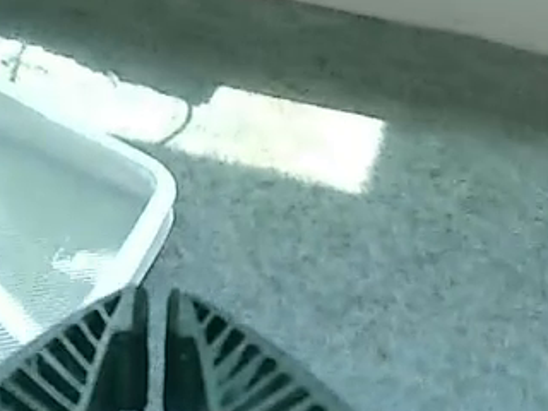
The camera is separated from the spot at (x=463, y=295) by 35.7 centimeters.
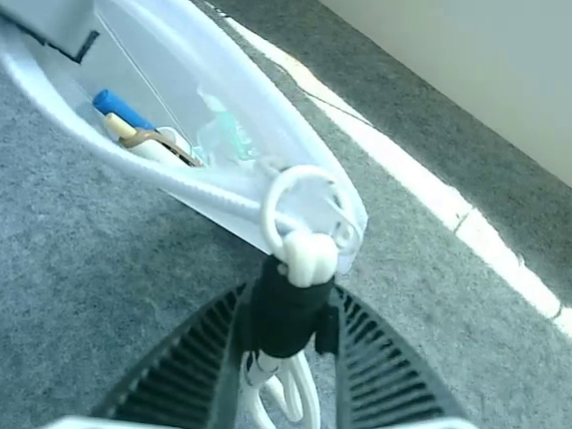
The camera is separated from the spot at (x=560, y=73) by 37.5 centimeters.
